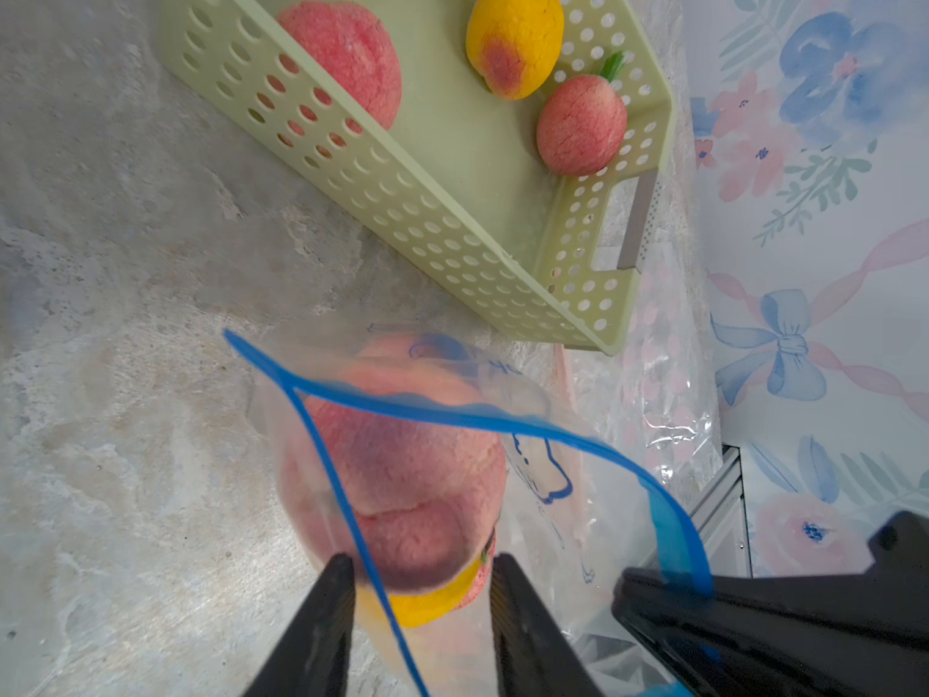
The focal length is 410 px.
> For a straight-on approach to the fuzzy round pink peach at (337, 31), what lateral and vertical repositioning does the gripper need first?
Translate 3.6 centimeters to the left and 11.7 centimeters up.
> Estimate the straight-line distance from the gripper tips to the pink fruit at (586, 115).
My estimate: 31.2 centimeters.
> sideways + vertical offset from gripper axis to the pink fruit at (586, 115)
Aligning the claw with the pink fruit at (586, 115) in the gripper's own frame takes 11.9 centimeters to the right and 8.8 centimeters up.
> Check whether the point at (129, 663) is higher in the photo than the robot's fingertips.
No.
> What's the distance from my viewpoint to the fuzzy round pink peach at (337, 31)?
Approximately 17.2 centimeters.
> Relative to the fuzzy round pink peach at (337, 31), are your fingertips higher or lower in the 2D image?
In the 2D image, the fingertips appear lower than the fuzzy round pink peach at (337, 31).
